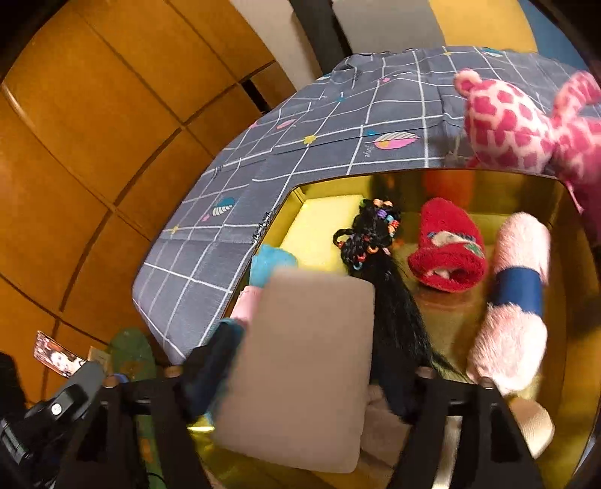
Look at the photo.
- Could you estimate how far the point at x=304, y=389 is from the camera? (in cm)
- approximately 8.6 cm
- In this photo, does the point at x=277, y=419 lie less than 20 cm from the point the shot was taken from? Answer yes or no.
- yes
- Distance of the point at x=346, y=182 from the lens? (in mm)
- approximately 212 mm
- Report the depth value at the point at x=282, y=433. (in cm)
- approximately 7.3 cm
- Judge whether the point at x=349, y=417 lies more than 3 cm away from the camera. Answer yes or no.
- yes
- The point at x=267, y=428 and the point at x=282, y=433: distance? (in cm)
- approximately 0.6 cm
